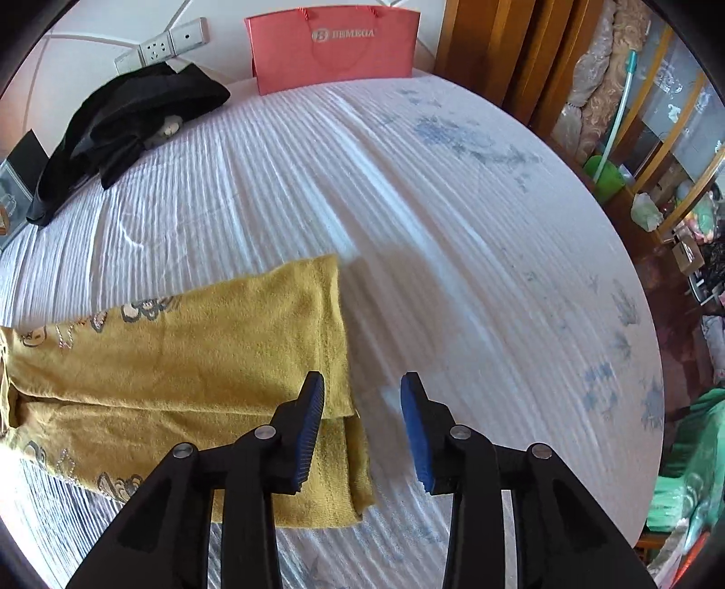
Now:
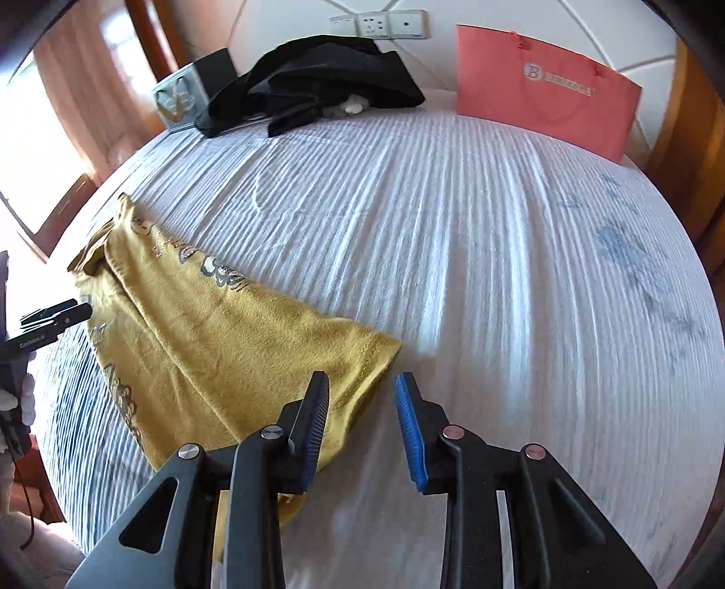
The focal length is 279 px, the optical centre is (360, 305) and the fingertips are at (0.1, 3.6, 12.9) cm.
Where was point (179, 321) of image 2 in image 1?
[134, 375]
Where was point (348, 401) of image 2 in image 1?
[331, 311]
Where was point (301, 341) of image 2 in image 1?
[260, 304]
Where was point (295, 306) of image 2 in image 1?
[235, 282]
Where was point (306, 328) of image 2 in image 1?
[258, 291]
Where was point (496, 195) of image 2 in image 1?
[327, 139]
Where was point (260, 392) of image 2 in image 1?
[254, 364]
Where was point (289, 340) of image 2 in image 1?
[249, 310]
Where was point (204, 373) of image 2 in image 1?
[196, 392]
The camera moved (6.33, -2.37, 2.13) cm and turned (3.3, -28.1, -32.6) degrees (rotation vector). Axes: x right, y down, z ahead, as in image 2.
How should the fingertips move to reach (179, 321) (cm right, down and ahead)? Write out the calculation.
Match in image 1: (134, 375)
Lens distortion: too large to triangulate
Estimated depth ≈ 18.9 cm
Right of the camera ≈ -14.5 cm
Down from the camera ≈ 1.2 cm
Offset = (right, down, depth) - fingertips = (-14.5, 1.2, 18.9) - (0.1, 3.6, 12.9) = (-14.6, -2.4, 6.0) cm
Would closing now pinch that exact spot? no
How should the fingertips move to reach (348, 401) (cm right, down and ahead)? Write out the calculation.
Match in image 1: (331, 311)
Lens distortion: small
Without the rotation = (331, 311) rotated by (-3.3, 28.1, 32.6) degrees = (462, 350)
Shift in x = 462 - 348 = 114 px
Pixels from centre = 462 - 360 = 102 px
Depth = (focal length * move right - pixels from centre * move ahead) / shift = (279 * 6.33 - 102 * 2.13) / 114 = (1766.07 - 217.26) / 114 = 1548.81 / 114 = 13.6 cm
Right of the camera ≈ -0.6 cm
Down from the camera ≈ 4.9 cm
Offset = (right, down, depth) - fingertips = (-0.6, 4.9, 13.6) - (0.1, 3.6, 12.9) = (-0.7, 1.3, 0.7) cm
Would closing now pinch that exact spot? maybe
